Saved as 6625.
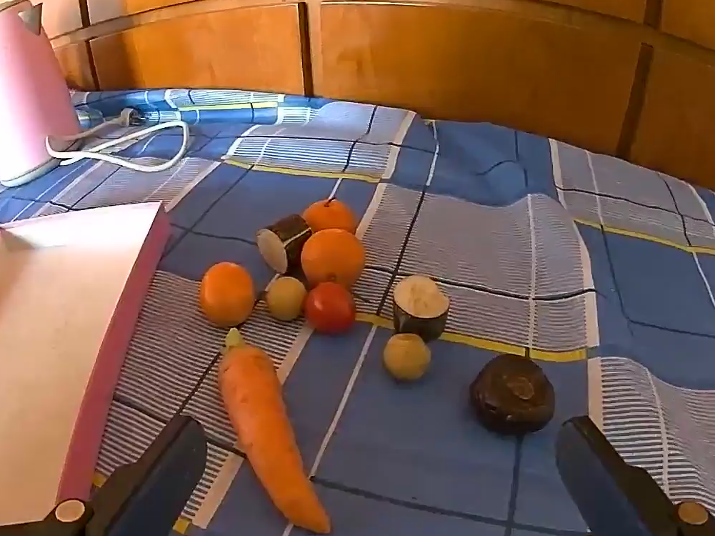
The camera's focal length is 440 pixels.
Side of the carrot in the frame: left.
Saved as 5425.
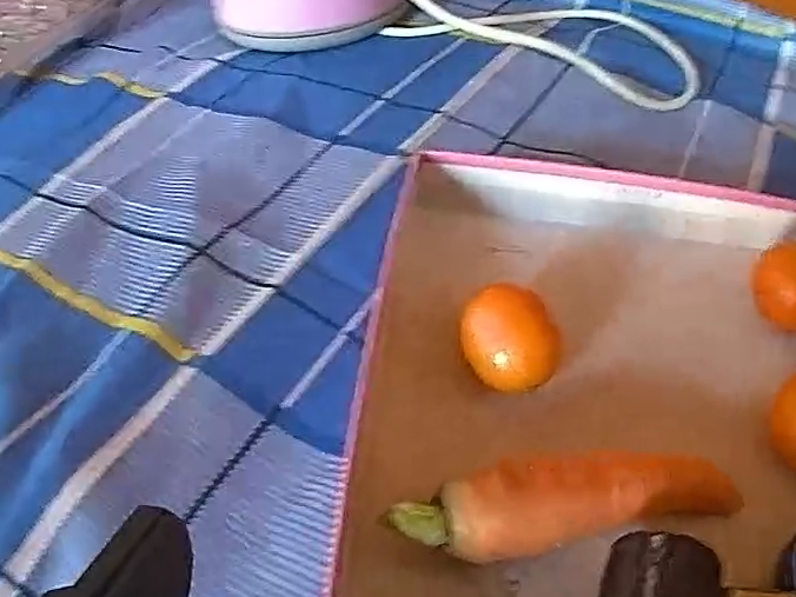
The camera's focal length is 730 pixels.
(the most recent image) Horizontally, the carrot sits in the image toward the right.
